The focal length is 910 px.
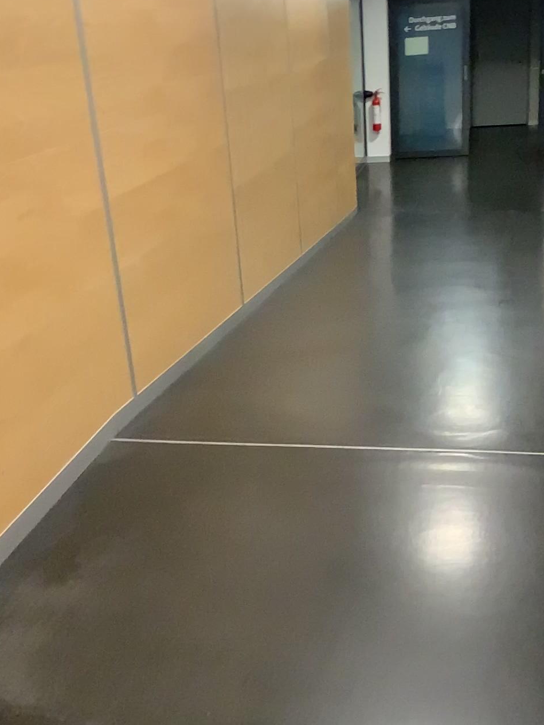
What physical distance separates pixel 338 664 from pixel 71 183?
1820 mm

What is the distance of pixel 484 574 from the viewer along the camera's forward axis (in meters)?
2.37

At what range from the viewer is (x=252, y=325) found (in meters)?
4.78

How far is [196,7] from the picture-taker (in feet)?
14.6

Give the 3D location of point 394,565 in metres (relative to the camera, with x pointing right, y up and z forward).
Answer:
(0.33, -0.55, 2.46)

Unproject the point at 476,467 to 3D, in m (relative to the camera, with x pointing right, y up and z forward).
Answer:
(0.66, -0.34, 2.94)

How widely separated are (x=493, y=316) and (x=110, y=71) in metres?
2.22

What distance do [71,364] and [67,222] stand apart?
0.47 metres

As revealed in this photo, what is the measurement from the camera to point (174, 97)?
13.6ft

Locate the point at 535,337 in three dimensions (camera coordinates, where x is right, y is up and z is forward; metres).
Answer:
(1.21, 0.11, 4.14)

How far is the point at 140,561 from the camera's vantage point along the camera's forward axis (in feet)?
8.44

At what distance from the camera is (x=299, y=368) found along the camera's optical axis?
4.01 m

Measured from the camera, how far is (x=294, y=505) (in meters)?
2.81

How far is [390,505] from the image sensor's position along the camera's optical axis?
2756mm

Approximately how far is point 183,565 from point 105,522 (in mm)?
370

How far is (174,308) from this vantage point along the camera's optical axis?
4152 millimetres
